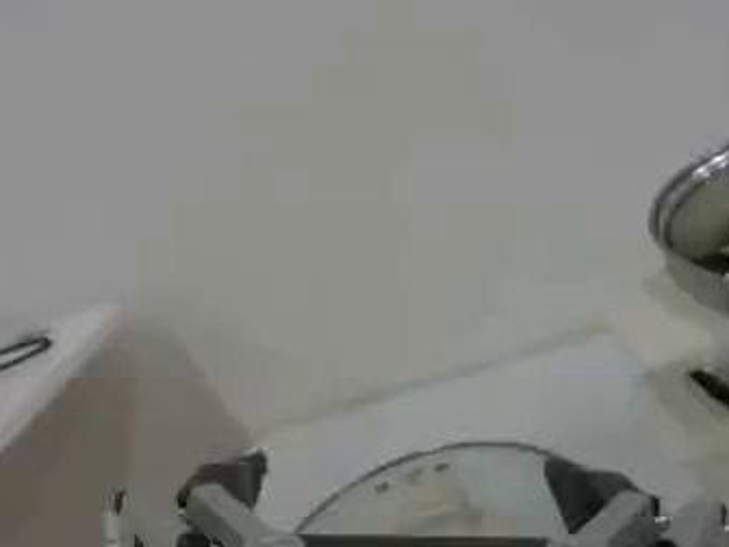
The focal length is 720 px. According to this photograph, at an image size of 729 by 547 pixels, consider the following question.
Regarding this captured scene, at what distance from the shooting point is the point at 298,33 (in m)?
0.68

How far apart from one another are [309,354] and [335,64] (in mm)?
308

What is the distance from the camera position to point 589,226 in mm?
711

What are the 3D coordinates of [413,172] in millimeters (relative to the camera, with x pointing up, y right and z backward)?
(99, 49, -710)

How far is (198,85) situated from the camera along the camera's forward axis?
2.300 feet

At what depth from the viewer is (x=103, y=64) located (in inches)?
27.66

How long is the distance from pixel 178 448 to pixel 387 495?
35.5cm

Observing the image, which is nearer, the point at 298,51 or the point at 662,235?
the point at 662,235

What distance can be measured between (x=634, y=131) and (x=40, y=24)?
22.72 inches

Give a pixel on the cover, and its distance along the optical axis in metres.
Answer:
(421, 480), 0.587 metres

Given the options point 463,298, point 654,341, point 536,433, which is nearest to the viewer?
point 654,341

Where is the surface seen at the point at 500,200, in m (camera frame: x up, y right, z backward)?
(0.072, 0.135, -0.711)

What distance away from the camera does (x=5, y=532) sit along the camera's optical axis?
35.65 inches

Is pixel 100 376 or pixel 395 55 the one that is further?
pixel 100 376

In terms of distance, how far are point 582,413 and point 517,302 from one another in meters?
0.15

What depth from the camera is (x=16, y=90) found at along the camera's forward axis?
2.358 feet

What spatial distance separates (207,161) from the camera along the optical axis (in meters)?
0.73

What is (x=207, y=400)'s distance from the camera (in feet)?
2.69
